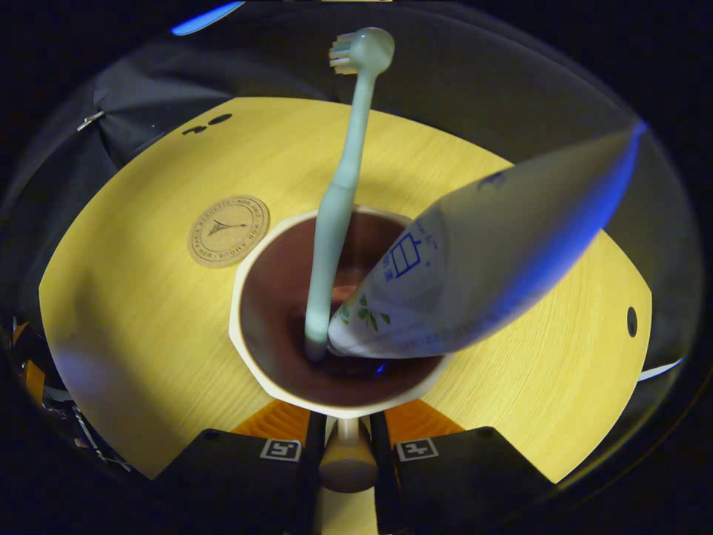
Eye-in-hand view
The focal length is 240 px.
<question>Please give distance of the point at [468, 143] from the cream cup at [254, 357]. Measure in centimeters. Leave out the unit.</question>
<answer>38.6</answer>
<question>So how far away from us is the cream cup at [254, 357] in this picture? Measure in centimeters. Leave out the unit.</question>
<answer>6.7</answer>
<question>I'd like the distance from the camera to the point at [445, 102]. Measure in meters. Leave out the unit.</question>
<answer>0.238</answer>
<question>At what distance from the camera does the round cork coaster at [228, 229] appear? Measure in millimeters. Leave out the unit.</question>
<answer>218</answer>
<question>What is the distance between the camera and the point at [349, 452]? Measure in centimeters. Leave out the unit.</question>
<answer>6.1</answer>
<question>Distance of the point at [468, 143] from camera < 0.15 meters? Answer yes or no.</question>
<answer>no</answer>
